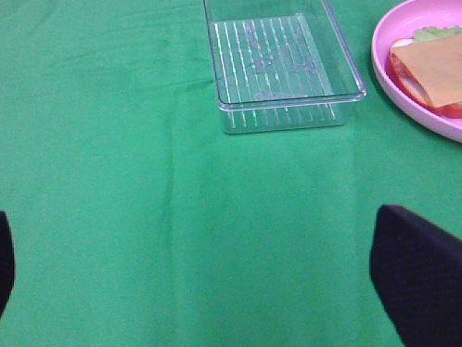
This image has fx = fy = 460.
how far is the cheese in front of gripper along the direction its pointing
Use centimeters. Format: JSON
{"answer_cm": 33.3}
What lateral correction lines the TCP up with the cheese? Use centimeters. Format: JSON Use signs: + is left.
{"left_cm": -25.6}
